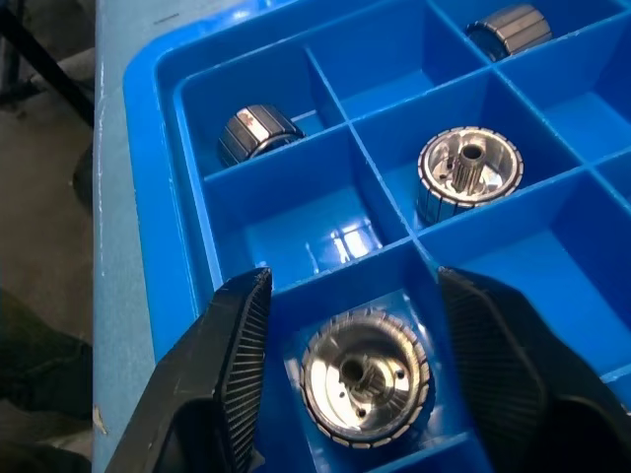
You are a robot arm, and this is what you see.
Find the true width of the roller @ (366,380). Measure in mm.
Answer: Somewhere near 35 millimetres.
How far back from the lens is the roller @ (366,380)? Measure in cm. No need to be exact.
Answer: Looks like 11 centimetres.
